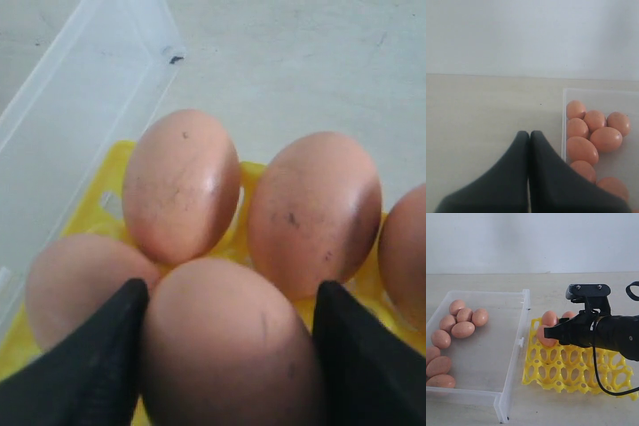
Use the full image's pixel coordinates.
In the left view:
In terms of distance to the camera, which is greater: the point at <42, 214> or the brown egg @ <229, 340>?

point at <42, 214>

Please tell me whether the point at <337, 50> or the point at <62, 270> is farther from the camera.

point at <337, 50>

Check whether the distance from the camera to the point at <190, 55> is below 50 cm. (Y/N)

Y.

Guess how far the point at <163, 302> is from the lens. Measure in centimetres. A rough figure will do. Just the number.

10

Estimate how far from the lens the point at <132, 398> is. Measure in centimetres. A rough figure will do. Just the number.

10

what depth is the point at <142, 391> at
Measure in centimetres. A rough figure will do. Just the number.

10

